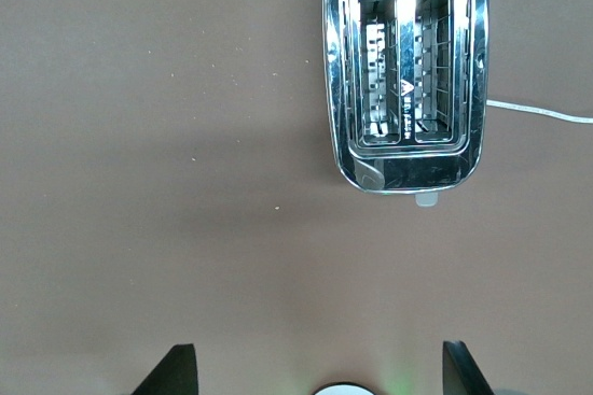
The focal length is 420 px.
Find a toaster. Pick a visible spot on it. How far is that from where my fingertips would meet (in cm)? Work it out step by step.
Where the fingertips would meet: pixel (320, 350), depth ≈ 16.4 cm
Toaster: pixel (405, 68), depth ≈ 39.8 cm
Ahead = object depth - fingertip depth = 39.8 - 16.4 = 23.4 cm
Right of the fingertips ≈ 6.6 cm
Down from the fingertips ≈ -18.5 cm
Total distance = sqrt(ahead^2 + right^2 + down^2) = sqrt(23.4^2 + 6.6^2 + (-18.5)^2) = 30.6 cm
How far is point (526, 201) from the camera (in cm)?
61.5
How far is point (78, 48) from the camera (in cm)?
57.2
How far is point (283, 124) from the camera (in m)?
0.593
